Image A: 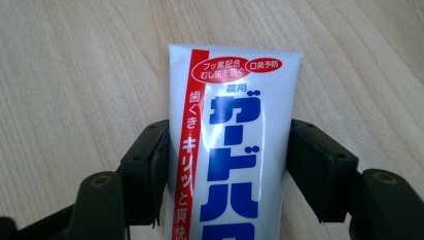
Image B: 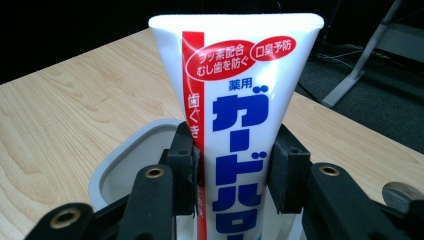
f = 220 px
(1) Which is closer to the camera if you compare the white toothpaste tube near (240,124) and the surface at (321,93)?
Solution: The white toothpaste tube near (240,124).
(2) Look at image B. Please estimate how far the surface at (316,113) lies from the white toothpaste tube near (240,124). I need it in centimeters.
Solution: ~28.2 centimetres.
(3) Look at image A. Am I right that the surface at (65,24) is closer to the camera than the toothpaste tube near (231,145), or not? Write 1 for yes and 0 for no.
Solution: 0
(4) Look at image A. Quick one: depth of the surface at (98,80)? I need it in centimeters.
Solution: ~11.2 centimetres.
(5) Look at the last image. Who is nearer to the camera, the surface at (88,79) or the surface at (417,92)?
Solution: The surface at (88,79).
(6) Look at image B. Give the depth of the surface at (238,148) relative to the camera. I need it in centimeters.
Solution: ~7.8 centimetres.
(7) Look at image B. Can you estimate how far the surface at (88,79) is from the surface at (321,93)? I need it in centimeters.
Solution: ~125.1 centimetres.
